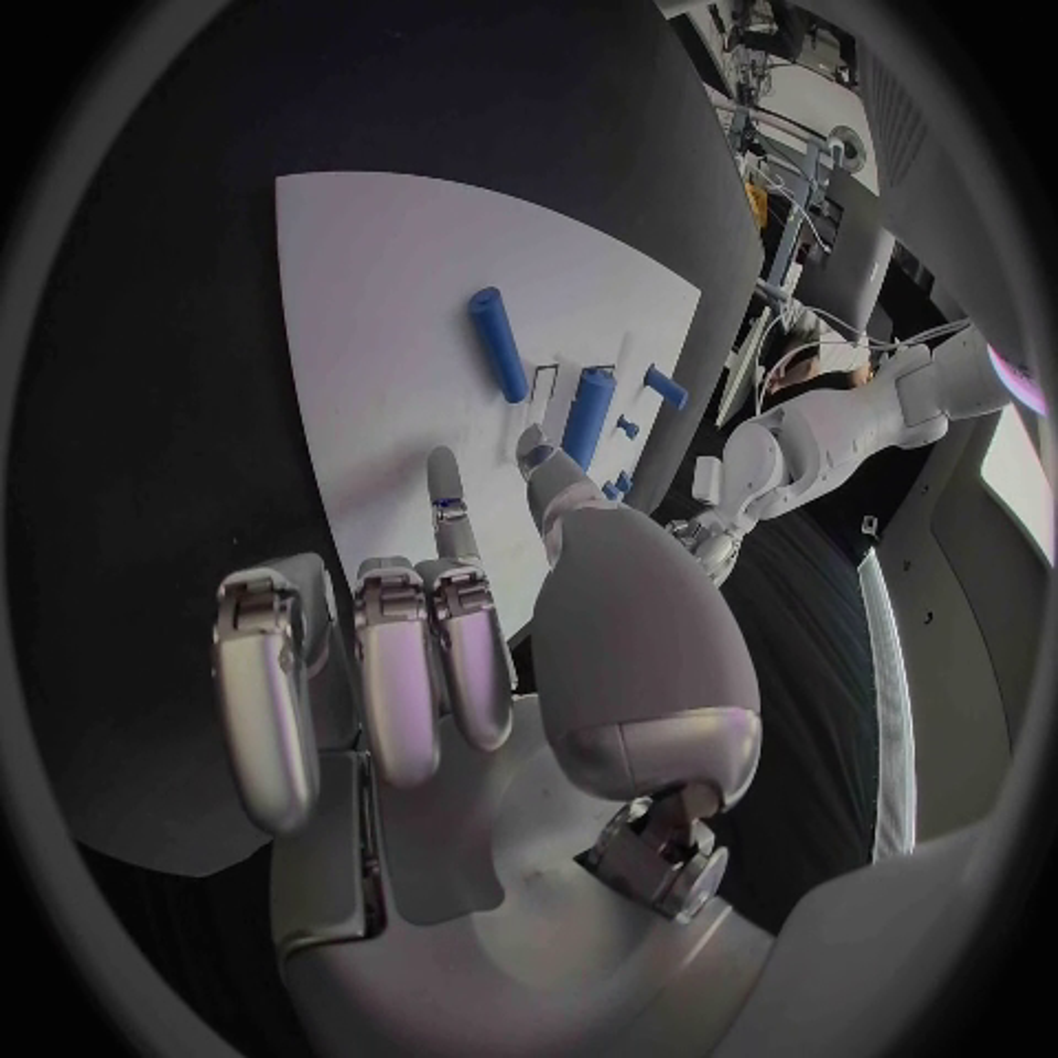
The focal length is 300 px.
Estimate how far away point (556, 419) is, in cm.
19.3
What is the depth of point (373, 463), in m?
0.125
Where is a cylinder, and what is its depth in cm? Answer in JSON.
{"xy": [499, 344], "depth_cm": 12.6}
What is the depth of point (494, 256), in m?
0.111
